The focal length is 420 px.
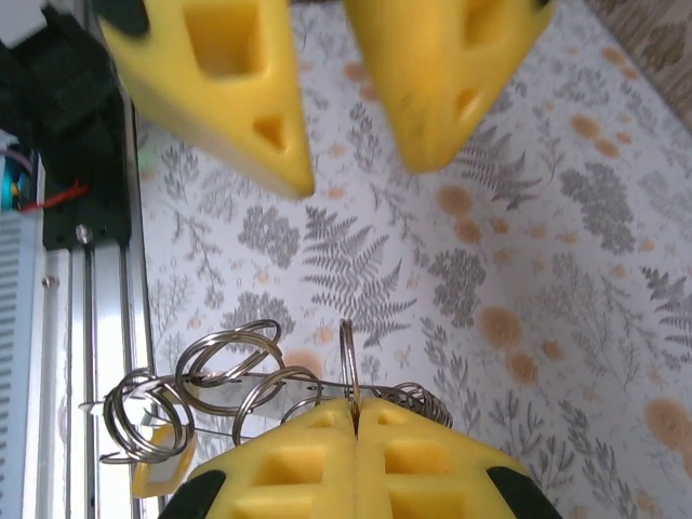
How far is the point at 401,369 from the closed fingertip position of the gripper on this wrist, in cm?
29.0

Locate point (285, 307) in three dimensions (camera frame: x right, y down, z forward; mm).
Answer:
(-57, 44, 385)

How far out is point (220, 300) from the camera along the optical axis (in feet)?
1.245

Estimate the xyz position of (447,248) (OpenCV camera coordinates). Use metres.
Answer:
(0.101, -0.011, 0.437)

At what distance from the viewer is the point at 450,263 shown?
1.409 feet

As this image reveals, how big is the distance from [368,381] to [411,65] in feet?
1.038

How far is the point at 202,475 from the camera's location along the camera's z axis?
2.51 inches

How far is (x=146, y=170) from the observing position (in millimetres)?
431

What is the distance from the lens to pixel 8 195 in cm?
39.7

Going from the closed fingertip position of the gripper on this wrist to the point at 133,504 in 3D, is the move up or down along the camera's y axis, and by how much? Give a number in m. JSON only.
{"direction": "down", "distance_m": 0.141}

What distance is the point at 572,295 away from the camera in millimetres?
431

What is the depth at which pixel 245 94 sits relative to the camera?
6.4cm

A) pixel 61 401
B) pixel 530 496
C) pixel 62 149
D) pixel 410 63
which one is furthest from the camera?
pixel 62 149

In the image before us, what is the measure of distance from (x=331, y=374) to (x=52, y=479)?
21.7cm

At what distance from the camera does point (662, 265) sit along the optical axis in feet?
1.526

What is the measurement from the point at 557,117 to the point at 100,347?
58.7 centimetres

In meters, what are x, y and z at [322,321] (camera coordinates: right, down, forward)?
(-0.024, 0.057, 0.384)

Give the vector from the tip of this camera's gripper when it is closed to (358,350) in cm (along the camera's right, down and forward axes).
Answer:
(0.7, 4.6, 28.2)

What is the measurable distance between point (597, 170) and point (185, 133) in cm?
57.0

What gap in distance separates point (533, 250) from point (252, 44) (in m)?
0.442

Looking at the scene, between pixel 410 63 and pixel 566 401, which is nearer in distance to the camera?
pixel 410 63

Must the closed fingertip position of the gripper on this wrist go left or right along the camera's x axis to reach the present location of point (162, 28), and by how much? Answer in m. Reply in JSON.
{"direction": "left", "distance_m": 0.026}

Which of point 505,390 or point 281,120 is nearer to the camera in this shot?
point 281,120

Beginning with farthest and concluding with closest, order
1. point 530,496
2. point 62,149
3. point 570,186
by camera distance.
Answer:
point 570,186, point 62,149, point 530,496

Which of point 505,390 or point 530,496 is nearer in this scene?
point 530,496

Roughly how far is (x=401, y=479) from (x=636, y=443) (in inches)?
16.40

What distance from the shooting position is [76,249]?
38.1cm
